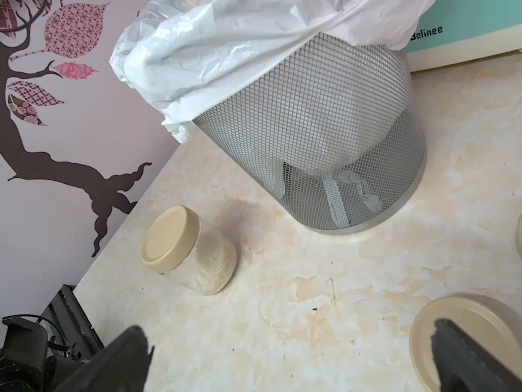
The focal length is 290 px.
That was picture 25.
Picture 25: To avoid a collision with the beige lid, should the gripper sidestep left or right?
right

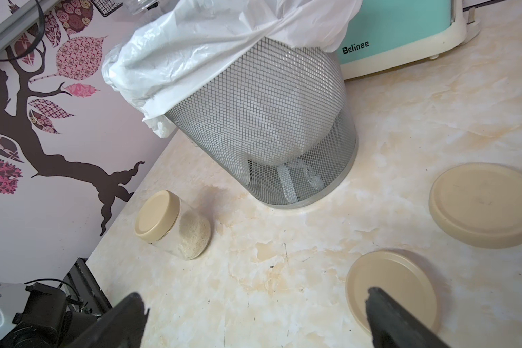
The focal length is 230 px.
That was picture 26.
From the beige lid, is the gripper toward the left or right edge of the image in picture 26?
left

